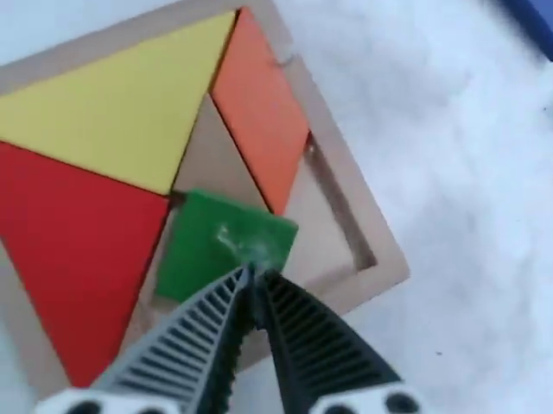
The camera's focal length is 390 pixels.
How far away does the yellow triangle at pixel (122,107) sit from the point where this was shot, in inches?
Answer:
Roughly 5 inches.
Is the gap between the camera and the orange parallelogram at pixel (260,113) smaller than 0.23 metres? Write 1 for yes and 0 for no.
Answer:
1
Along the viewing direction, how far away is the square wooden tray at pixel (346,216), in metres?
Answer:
Estimated at 0.14 metres.
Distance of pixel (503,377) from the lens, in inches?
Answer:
Depth: 6 inches.
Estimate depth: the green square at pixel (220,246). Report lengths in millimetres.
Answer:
It's 122 millimetres away.
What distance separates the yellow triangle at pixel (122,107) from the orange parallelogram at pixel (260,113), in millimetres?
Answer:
Just about 43 millimetres.
